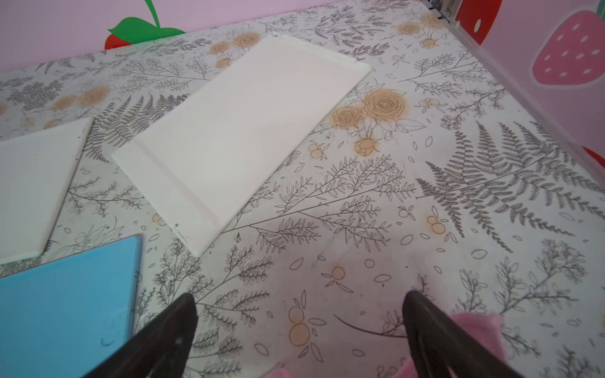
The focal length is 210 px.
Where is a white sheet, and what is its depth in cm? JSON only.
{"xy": [198, 163], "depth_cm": 19.5}
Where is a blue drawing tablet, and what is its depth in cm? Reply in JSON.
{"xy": [68, 301], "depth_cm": 15.0}
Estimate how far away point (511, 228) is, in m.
0.16
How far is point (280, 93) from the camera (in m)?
0.23
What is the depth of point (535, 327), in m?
0.13
